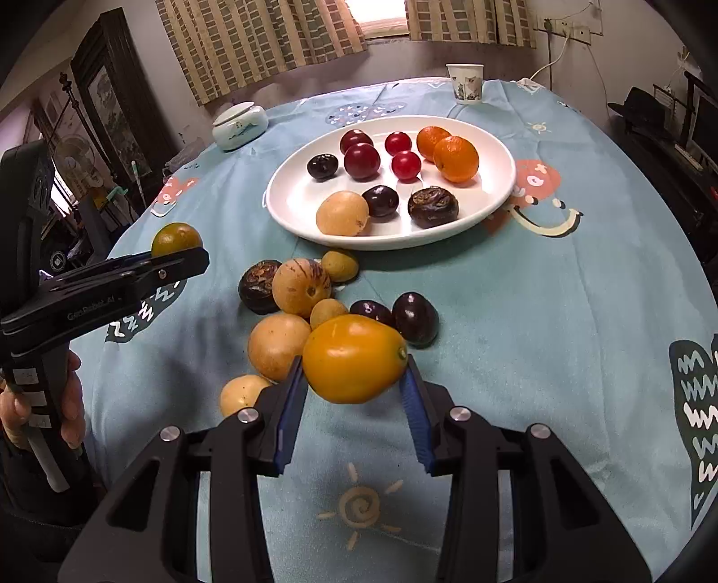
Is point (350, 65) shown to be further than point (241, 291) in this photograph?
Yes

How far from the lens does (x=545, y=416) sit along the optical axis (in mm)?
115

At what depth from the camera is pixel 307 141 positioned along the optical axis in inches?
16.44

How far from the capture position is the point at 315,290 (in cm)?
18.4

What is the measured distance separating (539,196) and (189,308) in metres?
0.363

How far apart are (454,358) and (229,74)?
55.70 inches

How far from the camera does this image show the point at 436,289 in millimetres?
189

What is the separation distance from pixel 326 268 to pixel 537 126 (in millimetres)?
384

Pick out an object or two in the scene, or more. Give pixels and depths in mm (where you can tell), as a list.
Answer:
- white oval plate (489, 197)
- orange oval fruit (353, 357): 98 mm

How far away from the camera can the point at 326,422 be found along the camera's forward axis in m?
0.151

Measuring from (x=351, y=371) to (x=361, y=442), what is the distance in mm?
71

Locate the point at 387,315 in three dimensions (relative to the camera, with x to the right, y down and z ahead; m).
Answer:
(0.020, 0.014, 0.166)

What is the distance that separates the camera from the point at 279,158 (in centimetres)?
40.2

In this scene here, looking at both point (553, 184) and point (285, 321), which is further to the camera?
point (553, 184)

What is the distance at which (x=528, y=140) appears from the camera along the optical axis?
0.896 ft

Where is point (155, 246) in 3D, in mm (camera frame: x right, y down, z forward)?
(-135, -32, 149)

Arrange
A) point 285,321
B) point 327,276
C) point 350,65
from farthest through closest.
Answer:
point 350,65 > point 327,276 > point 285,321

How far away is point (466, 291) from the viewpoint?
0.594 feet
